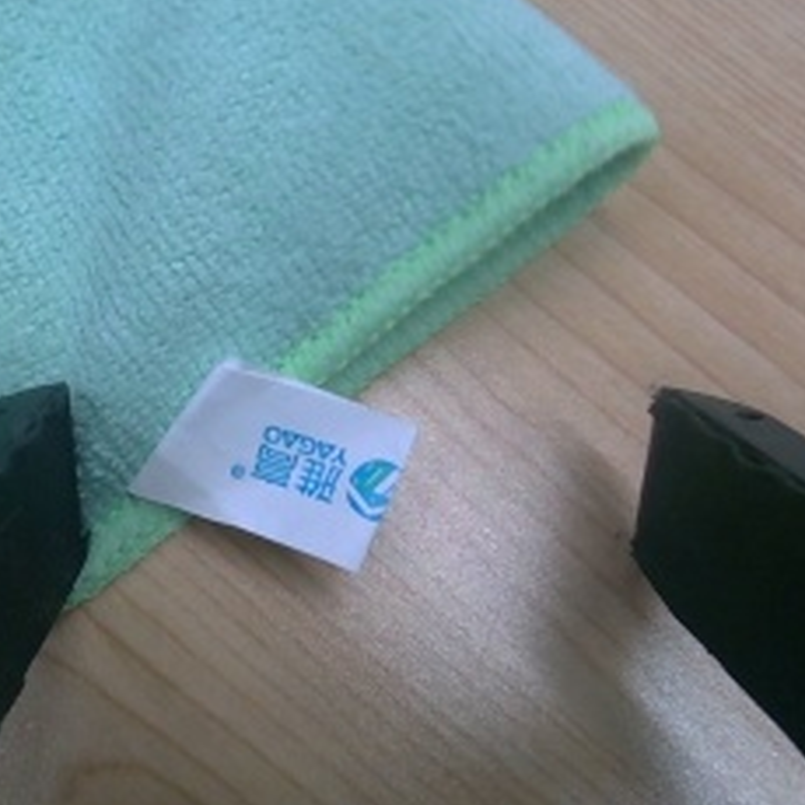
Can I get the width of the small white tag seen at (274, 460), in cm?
2.7 cm
